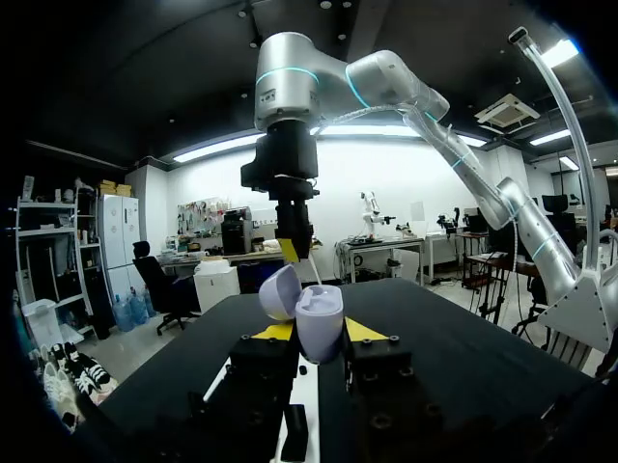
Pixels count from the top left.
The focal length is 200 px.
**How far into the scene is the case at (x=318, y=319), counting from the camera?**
Roughly 0.095 m from the viewpoint.

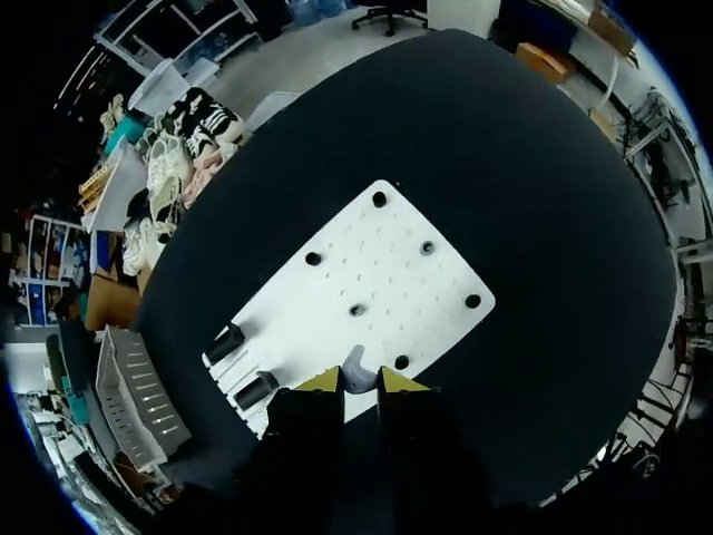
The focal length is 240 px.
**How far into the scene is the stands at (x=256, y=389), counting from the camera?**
Roughly 0.195 m from the viewpoint.

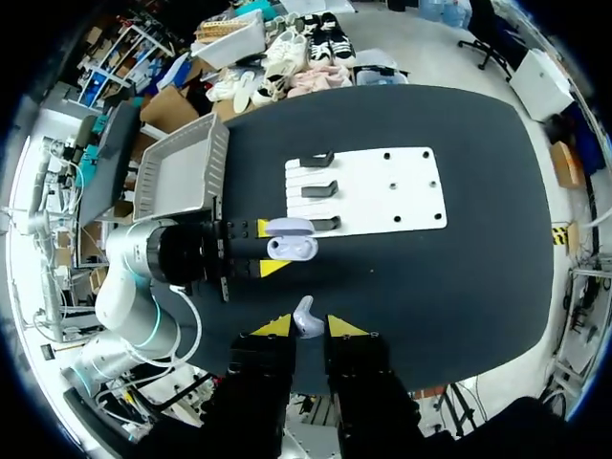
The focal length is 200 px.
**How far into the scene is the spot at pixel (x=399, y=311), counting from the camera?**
Roughly 0.333 m from the viewpoint.

